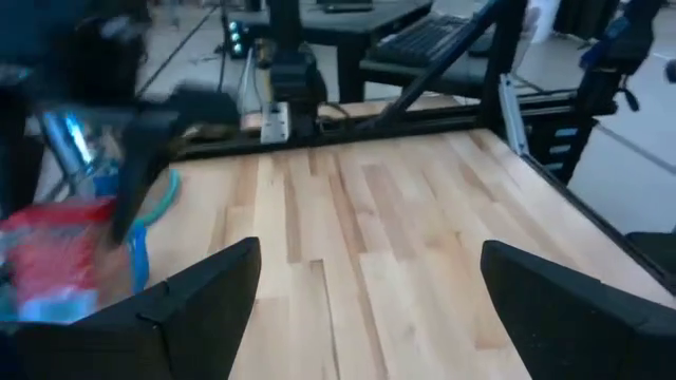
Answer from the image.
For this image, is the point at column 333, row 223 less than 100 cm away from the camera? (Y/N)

Y

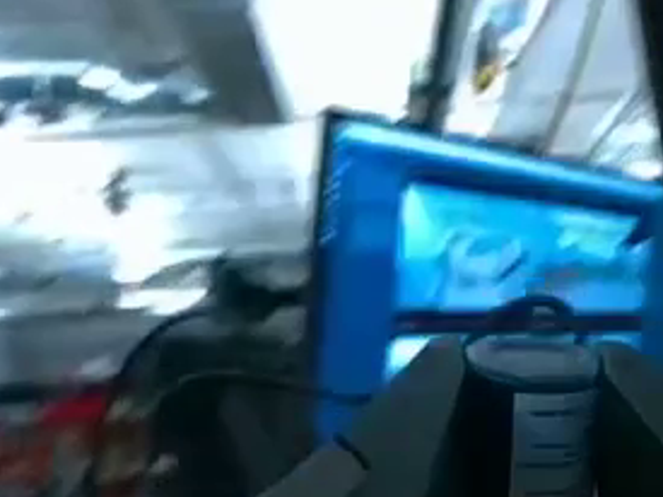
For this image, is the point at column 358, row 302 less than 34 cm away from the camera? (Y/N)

N

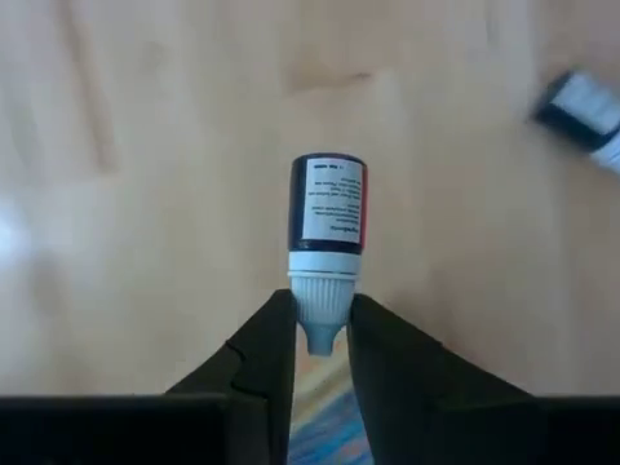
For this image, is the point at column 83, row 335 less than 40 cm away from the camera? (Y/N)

Y

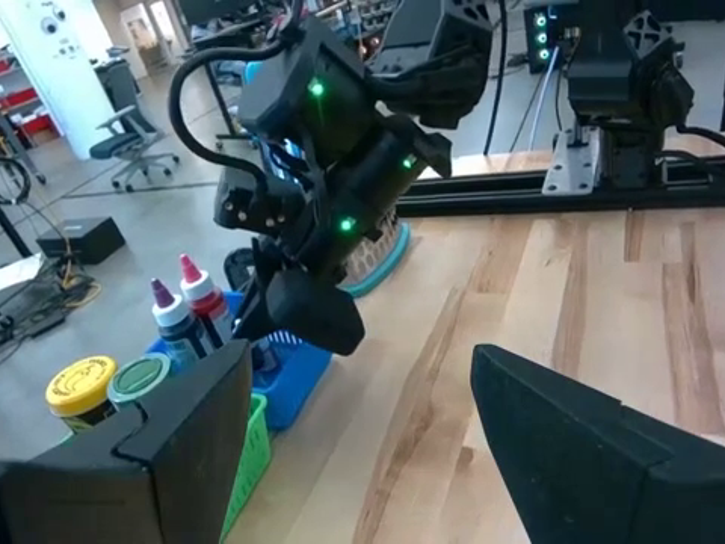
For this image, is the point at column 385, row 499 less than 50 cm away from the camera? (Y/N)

Y

